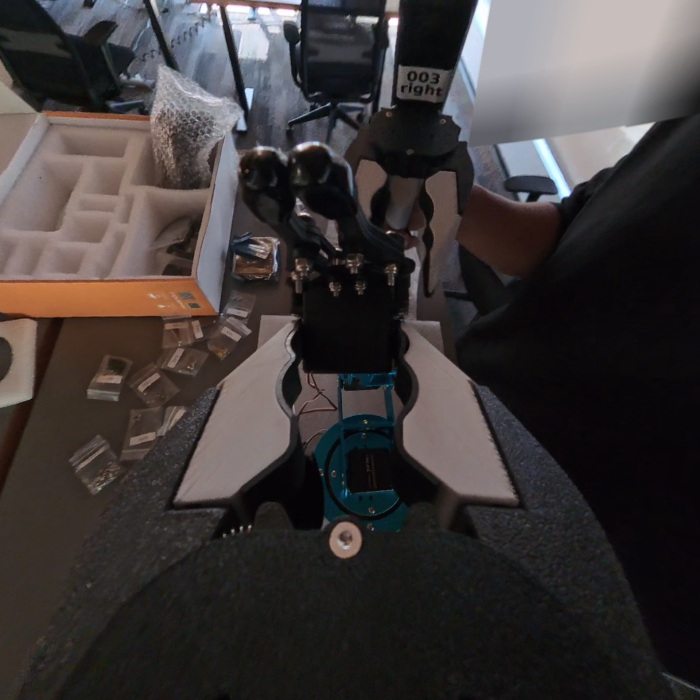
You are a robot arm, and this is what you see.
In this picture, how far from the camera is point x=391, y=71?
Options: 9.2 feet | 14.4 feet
9.2 feet

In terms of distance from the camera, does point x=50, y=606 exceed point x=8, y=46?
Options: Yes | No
No

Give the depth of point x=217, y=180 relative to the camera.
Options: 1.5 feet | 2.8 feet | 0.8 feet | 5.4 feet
1.5 feet

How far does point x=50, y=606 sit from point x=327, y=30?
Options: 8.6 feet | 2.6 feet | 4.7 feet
8.6 feet

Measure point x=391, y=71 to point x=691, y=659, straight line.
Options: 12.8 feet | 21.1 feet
12.8 feet

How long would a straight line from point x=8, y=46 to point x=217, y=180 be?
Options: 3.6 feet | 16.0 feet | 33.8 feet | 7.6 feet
7.6 feet

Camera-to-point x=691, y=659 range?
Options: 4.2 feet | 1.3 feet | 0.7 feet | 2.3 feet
0.7 feet

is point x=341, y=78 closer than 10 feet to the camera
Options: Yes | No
Yes

